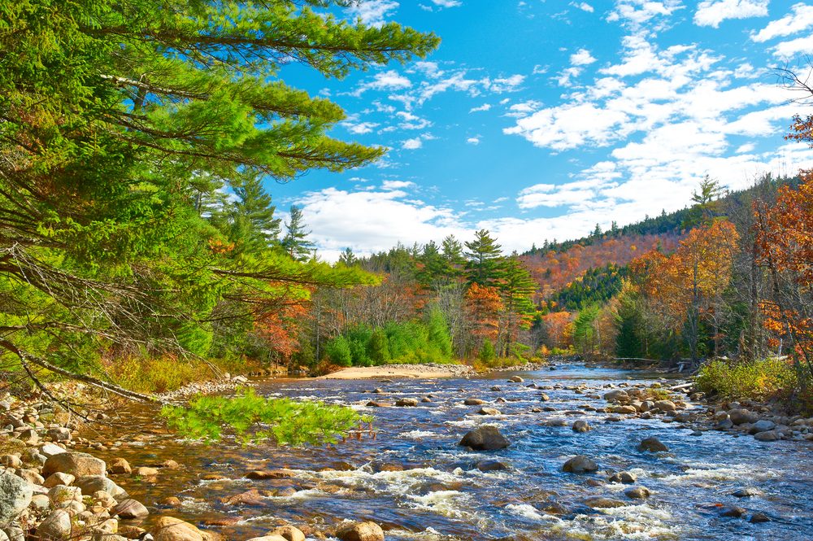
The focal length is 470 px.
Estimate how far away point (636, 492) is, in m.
7.020
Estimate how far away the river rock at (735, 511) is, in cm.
625.4
